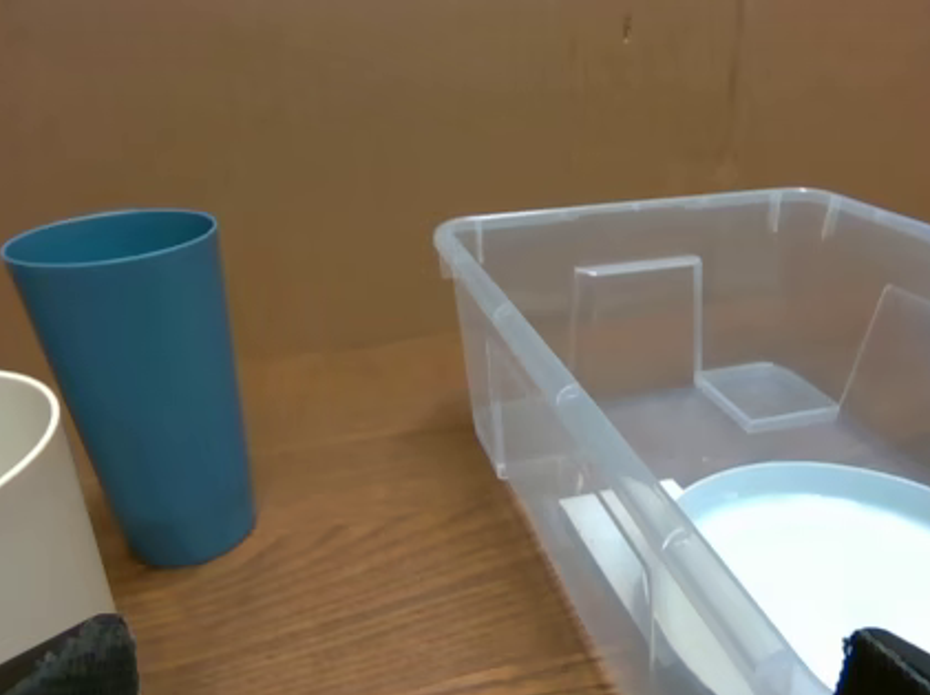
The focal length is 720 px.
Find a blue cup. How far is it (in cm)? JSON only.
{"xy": [115, 272], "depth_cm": 29.0}
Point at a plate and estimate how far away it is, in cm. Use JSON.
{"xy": [855, 550], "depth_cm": 34.0}
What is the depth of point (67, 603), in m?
0.176
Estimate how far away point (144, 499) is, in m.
0.348
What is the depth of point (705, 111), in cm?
60.8
